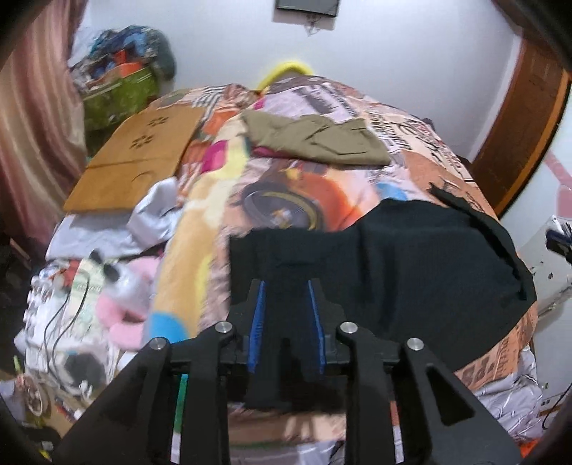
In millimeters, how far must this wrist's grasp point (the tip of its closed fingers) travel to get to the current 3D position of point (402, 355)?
82

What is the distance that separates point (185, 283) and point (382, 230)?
0.237 meters

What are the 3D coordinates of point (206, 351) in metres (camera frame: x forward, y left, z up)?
(0.063, 0.027, -0.041)

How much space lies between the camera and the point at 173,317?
179mm

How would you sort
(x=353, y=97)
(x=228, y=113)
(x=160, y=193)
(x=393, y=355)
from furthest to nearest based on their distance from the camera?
1. (x=228, y=113)
2. (x=353, y=97)
3. (x=160, y=193)
4. (x=393, y=355)

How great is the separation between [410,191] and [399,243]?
7.20 inches

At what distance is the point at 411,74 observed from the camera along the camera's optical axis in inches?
48.28

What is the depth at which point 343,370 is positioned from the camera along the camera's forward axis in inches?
2.50

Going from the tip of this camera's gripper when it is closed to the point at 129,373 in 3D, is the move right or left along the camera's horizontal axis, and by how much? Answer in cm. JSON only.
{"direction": "left", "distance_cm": 5.2}

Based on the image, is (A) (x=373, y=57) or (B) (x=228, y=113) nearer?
(B) (x=228, y=113)

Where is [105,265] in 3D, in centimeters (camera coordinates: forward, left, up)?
(24.0, 26.6, -5.1)

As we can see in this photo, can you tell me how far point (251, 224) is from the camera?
274mm

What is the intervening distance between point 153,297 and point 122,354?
9.76 inches

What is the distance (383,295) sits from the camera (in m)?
0.200

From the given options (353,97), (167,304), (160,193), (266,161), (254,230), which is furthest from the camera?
(353,97)

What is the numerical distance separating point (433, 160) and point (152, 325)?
68.1 centimetres

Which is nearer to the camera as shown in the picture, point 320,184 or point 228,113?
point 320,184

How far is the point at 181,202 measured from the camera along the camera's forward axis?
1.497ft

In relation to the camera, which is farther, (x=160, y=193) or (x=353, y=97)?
(x=353, y=97)

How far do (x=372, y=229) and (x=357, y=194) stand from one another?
14.7 centimetres

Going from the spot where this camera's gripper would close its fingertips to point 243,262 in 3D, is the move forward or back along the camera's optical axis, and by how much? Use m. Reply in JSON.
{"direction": "forward", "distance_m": 0.083}

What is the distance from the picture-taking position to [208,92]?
84.3 centimetres

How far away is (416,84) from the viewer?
1.295m

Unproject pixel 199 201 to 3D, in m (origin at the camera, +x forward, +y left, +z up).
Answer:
(0.279, 0.117, 0.040)

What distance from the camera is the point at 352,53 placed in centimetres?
116.3

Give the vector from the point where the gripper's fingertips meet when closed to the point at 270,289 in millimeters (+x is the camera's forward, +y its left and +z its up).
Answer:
(72, 14, -20)

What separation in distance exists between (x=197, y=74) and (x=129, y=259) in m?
1.505
